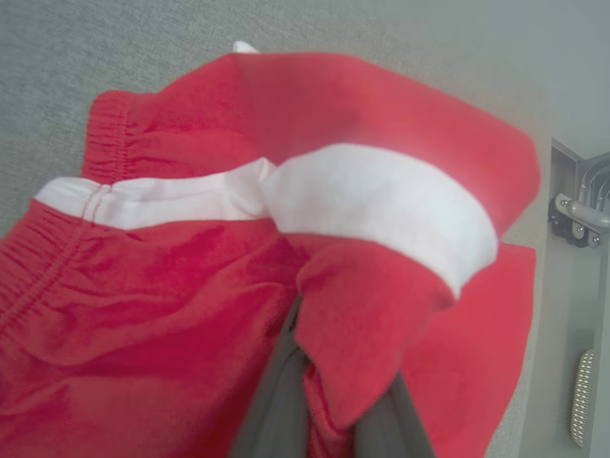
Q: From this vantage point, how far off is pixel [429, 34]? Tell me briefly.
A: The camera is 22.8 cm from pixel [429, 34].
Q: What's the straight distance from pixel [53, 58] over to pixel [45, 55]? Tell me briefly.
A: Straight line: 0.3 cm.
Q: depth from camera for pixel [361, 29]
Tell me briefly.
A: About 20.0 cm.
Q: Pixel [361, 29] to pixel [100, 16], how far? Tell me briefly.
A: ~14.6 cm
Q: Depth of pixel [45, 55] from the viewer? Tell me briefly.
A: Close to 13.2 cm.
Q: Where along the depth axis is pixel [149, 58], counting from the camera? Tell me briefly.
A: Depth: 14.6 cm.
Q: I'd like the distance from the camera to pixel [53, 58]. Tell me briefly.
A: About 13.3 cm.
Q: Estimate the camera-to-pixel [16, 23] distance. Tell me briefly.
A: 12.9 cm from the camera.
